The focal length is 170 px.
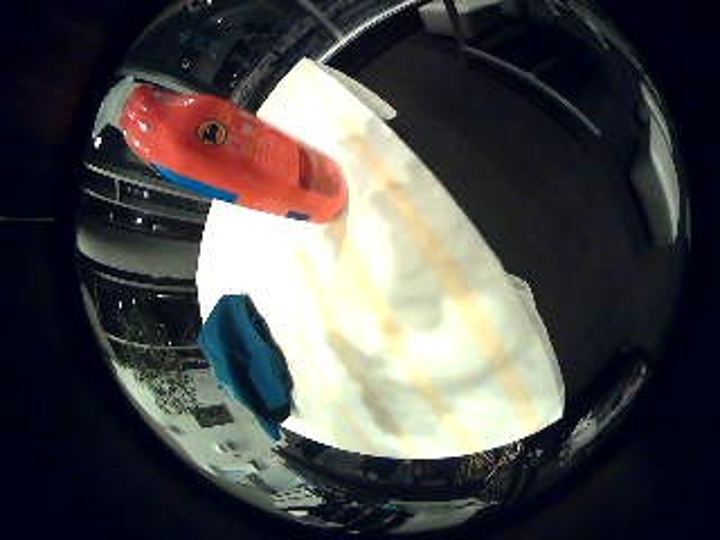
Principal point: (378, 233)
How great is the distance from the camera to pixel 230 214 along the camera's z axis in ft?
1.260

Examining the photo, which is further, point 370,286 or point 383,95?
point 383,95

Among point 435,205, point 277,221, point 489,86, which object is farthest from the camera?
point 489,86

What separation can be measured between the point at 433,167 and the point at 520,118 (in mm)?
549

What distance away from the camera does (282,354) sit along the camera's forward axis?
19.1 cm

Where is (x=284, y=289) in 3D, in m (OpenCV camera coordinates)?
(-0.136, 0.090, 0.203)

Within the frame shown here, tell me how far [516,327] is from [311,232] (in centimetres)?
21.6

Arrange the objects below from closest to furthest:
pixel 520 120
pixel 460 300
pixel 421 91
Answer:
pixel 460 300
pixel 520 120
pixel 421 91

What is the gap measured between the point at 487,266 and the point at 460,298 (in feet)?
0.097

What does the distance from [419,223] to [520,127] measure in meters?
0.923

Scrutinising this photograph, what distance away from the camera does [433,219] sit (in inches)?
5.12

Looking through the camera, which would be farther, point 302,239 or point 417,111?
point 417,111

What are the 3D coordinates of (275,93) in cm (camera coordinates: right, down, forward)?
(-37.0, -44.3, 42.1)

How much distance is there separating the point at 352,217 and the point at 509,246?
2.262 feet

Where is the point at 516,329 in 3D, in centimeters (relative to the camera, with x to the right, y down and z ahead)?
(9.3, 7.5, 8.7)

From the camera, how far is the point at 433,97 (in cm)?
84.9

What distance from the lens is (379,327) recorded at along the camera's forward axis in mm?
134

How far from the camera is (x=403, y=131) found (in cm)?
90.2

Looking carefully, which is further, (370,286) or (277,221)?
(277,221)

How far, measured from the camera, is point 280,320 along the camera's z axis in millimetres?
200

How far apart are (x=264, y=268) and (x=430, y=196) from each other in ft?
0.894

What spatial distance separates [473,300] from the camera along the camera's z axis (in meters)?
0.106

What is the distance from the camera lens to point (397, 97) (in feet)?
3.172
